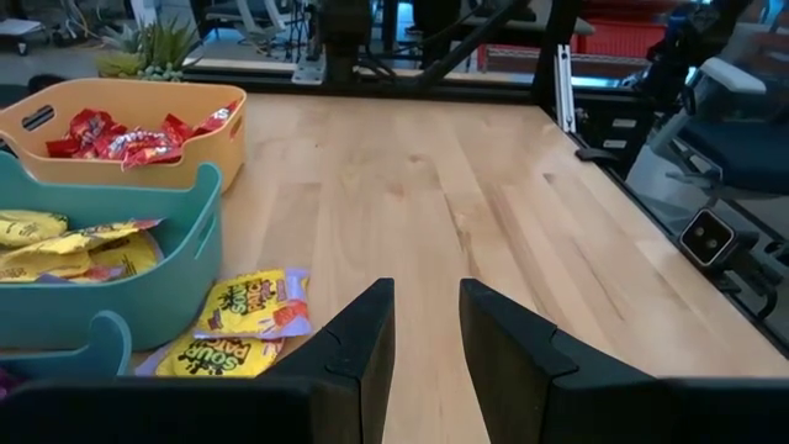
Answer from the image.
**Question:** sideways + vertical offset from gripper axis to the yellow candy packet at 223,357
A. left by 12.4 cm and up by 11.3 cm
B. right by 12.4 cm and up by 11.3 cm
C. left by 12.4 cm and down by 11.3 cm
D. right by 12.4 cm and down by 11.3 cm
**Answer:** C

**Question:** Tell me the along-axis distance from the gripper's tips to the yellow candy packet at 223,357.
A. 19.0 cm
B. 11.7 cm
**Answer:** B

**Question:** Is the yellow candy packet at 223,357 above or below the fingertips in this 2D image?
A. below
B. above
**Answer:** A

